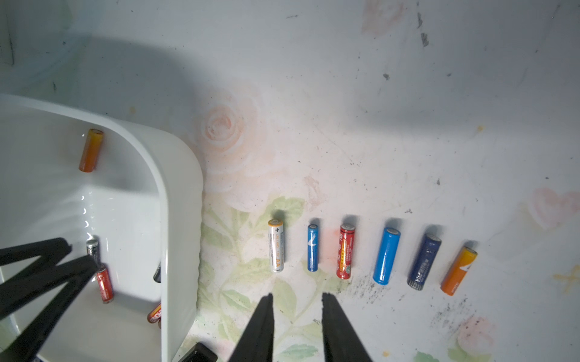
**Question:** Camera-to-orange battery @ (462,264) range? Reply in plain English.
**Answer:** Maybe 17.7 cm.

**Question:** what sideways move puts the gripper in line with the orange battery @ (462,264)? Reply in plain English.
**Answer:** Roughly 14.7 cm right.

